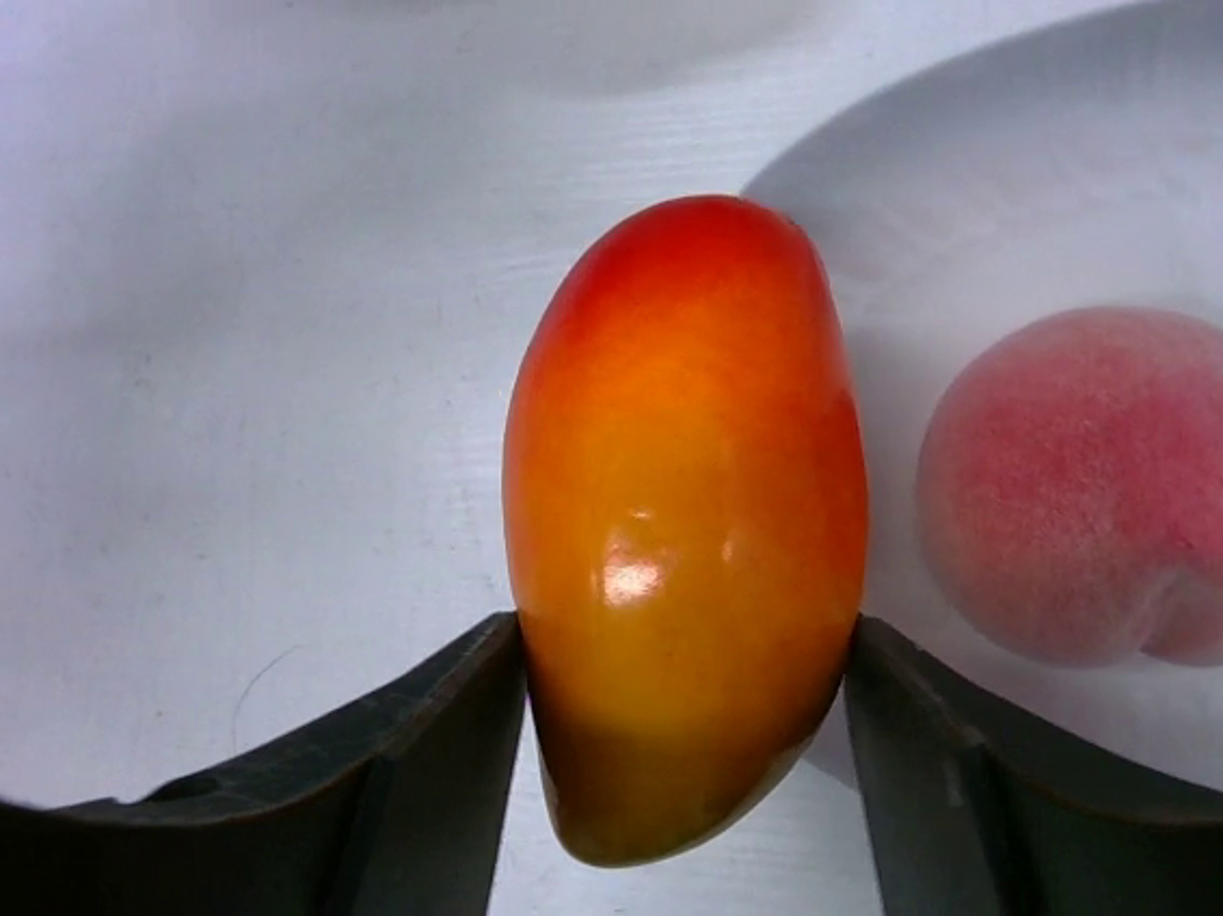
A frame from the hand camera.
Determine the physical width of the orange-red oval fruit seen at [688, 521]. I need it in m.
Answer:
0.058 meters
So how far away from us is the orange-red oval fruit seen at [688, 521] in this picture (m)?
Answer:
Around 0.120 meters.
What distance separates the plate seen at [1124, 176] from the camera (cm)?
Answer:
I'd say 19.3 centimeters.
